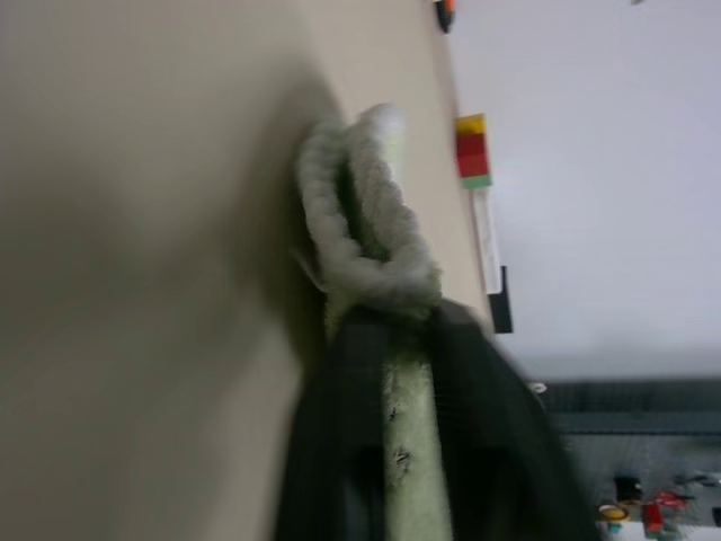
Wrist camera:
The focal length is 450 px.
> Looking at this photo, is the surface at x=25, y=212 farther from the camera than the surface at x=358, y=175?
no
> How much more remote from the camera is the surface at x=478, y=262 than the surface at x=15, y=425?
65 centimetres
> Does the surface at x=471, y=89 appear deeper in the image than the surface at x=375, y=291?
yes
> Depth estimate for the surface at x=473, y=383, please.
7 centimetres
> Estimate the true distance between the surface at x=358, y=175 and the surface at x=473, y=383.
6 centimetres
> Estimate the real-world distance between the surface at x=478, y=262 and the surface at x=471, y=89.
26 centimetres
